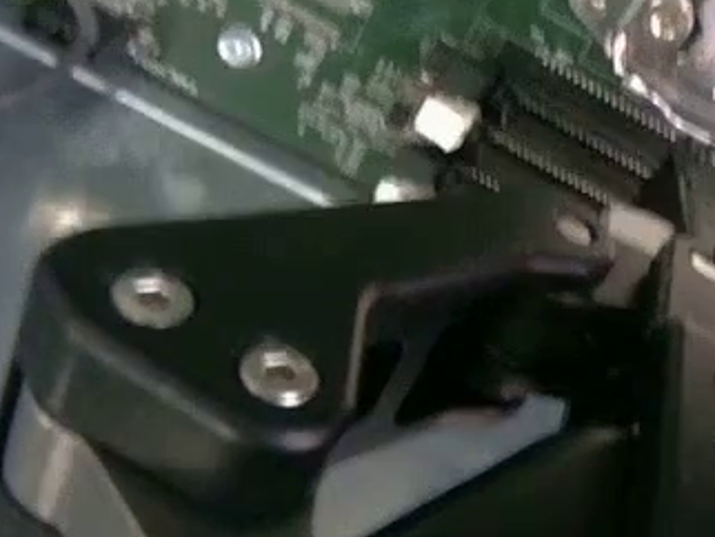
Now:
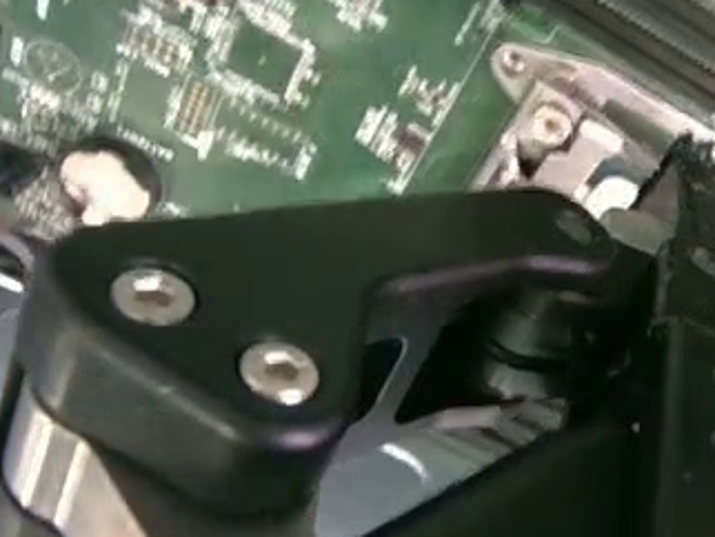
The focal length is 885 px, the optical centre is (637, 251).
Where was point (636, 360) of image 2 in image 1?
on the gripper
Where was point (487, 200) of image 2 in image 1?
on the gripper
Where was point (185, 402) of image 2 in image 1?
on the gripper
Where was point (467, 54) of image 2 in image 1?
out of view
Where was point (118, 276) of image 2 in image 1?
on the gripper
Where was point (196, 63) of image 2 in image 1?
out of view
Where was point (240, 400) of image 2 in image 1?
on the gripper
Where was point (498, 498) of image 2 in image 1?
on the gripper
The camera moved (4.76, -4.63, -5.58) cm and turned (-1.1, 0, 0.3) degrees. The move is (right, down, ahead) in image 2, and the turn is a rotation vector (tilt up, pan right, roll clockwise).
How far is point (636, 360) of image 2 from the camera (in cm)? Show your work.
Same point in image 1: it moves with the camera, so can't triangulate
Depth ≈ 10.0 cm
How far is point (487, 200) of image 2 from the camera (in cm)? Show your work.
Same point in image 1: it moves with the camera, so can't triangulate
Depth ≈ 10.6 cm
